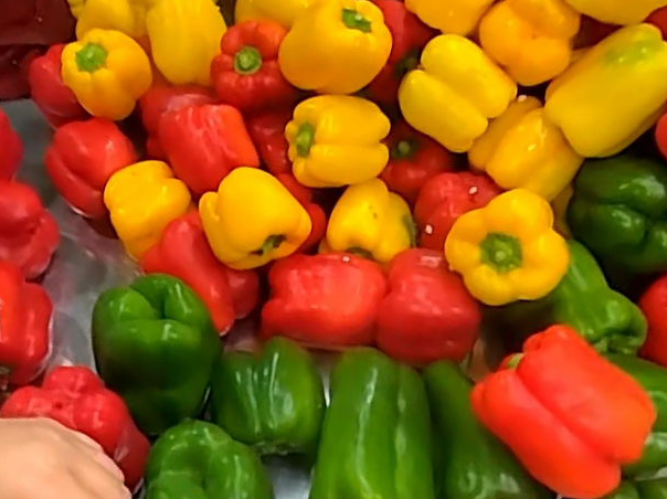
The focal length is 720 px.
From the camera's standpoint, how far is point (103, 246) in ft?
2.26

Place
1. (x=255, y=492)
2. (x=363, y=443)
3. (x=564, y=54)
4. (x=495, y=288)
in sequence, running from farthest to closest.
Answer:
(x=564, y=54) > (x=495, y=288) > (x=363, y=443) > (x=255, y=492)

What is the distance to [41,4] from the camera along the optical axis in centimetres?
91.9

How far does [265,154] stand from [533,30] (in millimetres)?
257

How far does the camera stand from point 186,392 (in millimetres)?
514

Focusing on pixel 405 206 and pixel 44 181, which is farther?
pixel 44 181

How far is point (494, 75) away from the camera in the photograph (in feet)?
1.97

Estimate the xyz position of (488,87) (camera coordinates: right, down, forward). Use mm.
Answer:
(126, -133, 600)

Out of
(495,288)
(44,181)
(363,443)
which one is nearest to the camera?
(363,443)

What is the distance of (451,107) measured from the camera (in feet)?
2.01

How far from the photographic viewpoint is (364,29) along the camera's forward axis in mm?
608

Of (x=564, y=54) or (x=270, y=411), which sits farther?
(x=564, y=54)

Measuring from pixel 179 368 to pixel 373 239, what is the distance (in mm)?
201

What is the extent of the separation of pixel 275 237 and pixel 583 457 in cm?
26.3

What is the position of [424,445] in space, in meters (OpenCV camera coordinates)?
(0.059, 0.128, 0.488)

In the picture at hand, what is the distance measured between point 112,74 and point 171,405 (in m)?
0.32

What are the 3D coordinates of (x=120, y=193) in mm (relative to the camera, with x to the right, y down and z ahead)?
(-190, -50, 626)

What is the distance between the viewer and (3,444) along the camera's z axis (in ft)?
1.13

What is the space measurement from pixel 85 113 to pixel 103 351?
1.047 ft

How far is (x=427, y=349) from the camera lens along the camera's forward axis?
1.849 feet

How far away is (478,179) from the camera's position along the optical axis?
2.060 feet

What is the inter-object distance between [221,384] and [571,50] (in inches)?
14.77

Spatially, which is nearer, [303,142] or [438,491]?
[438,491]
